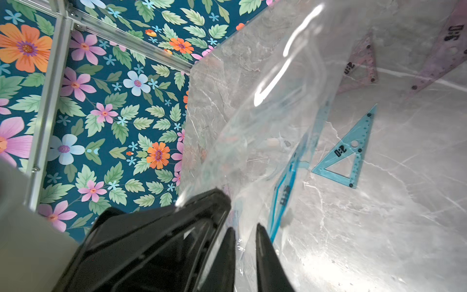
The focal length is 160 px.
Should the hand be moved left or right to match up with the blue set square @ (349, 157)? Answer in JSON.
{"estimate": "right"}

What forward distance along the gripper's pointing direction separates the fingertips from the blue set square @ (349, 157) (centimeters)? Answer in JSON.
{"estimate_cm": 14.9}

